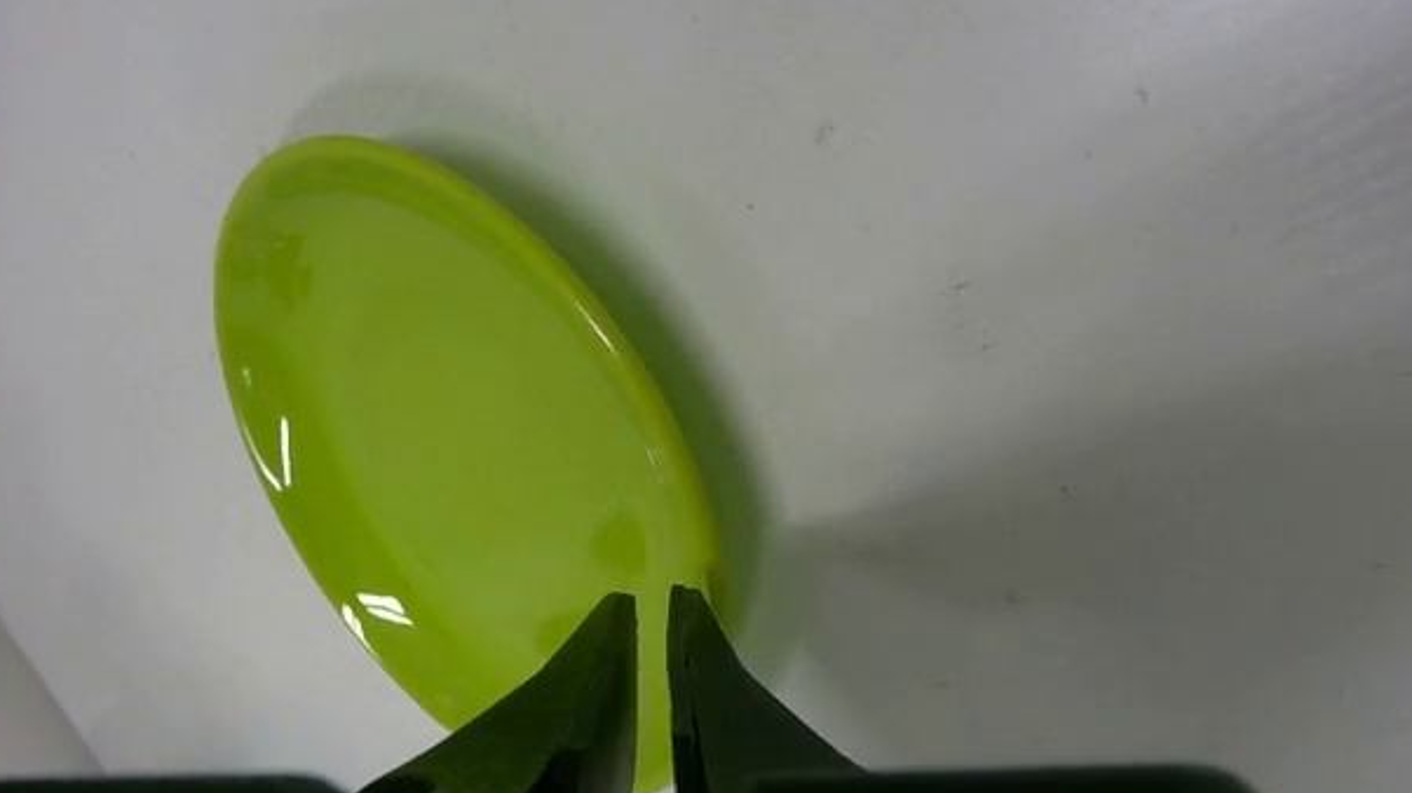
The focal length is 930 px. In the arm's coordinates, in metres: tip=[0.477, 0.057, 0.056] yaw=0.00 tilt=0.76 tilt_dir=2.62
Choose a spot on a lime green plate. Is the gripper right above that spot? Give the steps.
Lime green plate: at (477, 470)
Spot straight below the gripper: (722, 560)
Gap right in the image ≈ -0.064 m
Gap up in the image ≈ -0.003 m
Image right, in the arm's axes = (cos(yaw), sin(yaw)) = (cos(0.00), sin(0.00)) = (1.000, 0.000)
Image up, in the arm's axes = (-sin(yaw), cos(yaw)) = (0.000, 1.000)
Move = gap right × image right + gap up × image up = -0.064 × (1.000, 0.000) + (-0.003) × (0.000, 1.000) = (-0.064, -0.003) m
New position = tip + move = (0.477, 0.057) + (-0.064, -0.003) = (0.413, 0.054) m
Distance to move = √((-0.064)² + (-0.003)²) = 0.064 m
Lined up (within 0.02 m)? 0.064 ≥ 0.02, so no
